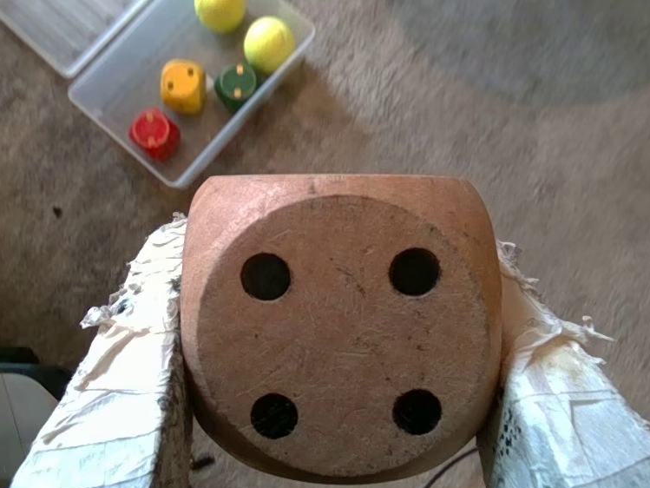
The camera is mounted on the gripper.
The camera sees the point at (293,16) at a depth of 70.1 centimeters.
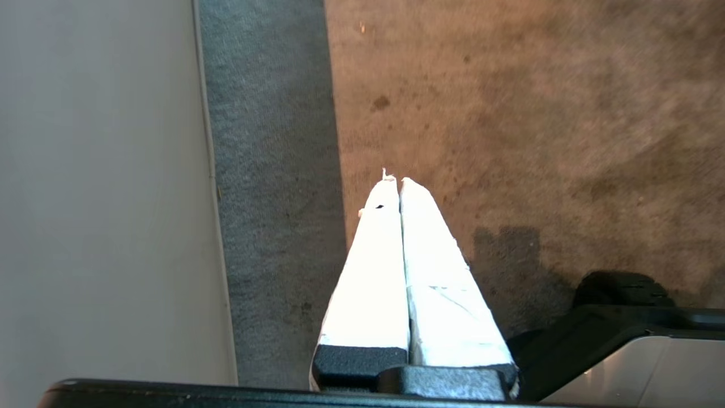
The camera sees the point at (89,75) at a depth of 20.1 centimeters.
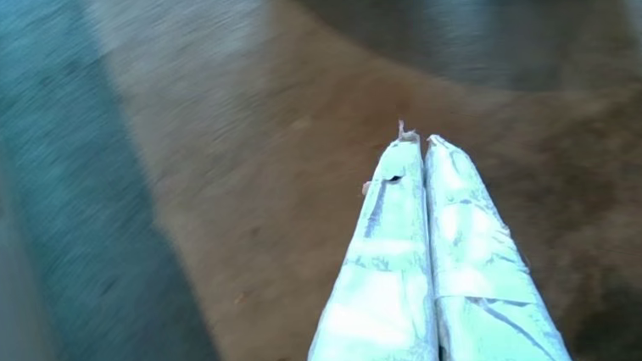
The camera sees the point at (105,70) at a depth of 86.9 centimeters.
